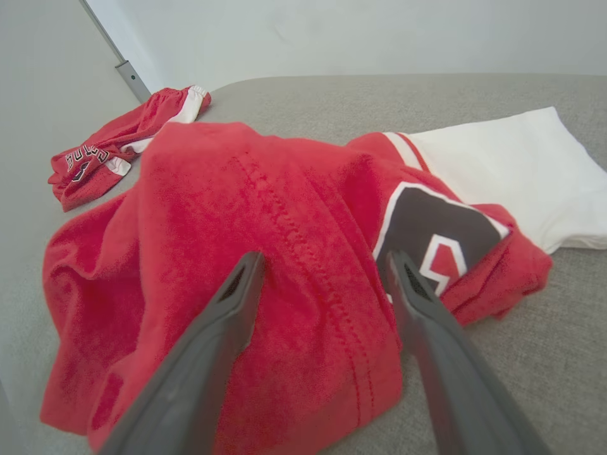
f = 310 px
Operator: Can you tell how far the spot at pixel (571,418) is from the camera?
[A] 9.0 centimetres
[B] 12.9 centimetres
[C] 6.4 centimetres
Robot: A
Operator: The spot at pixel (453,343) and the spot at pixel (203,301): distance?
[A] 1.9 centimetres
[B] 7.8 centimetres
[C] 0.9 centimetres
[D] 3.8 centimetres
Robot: B
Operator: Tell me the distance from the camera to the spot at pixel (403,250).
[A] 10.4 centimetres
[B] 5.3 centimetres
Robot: A
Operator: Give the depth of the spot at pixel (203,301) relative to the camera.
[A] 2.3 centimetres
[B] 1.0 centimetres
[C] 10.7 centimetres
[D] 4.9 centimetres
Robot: C
